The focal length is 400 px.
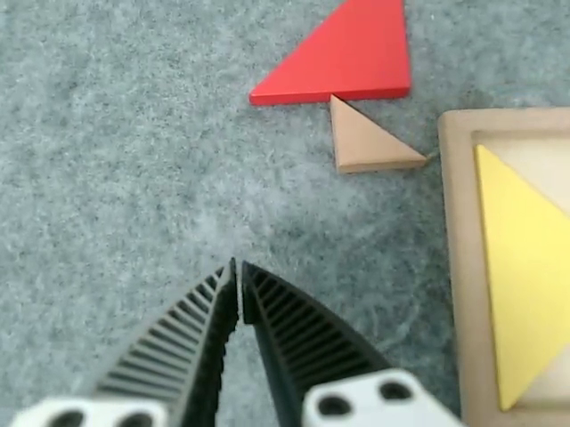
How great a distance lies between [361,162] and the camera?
16.6 centimetres

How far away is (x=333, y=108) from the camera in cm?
17.4

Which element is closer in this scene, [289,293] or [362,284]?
[289,293]

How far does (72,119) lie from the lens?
0.193 m

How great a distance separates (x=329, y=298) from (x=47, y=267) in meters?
0.125

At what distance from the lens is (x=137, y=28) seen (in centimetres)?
19.9

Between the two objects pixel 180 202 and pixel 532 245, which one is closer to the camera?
pixel 532 245

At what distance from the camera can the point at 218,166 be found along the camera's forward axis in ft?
0.584

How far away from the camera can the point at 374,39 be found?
0.177 meters

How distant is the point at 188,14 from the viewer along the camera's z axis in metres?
0.198

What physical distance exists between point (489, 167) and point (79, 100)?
7.32 inches

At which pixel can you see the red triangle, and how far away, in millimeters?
[356,53], 176 millimeters

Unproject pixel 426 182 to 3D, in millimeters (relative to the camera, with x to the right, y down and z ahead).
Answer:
(58, -14, 165)

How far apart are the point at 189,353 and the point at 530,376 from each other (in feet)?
0.396

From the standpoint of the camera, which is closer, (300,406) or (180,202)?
(300,406)

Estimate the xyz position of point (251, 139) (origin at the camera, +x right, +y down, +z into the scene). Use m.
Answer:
(-0.015, -0.035, 0.179)

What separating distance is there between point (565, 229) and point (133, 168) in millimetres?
178

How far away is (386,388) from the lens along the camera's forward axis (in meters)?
0.075
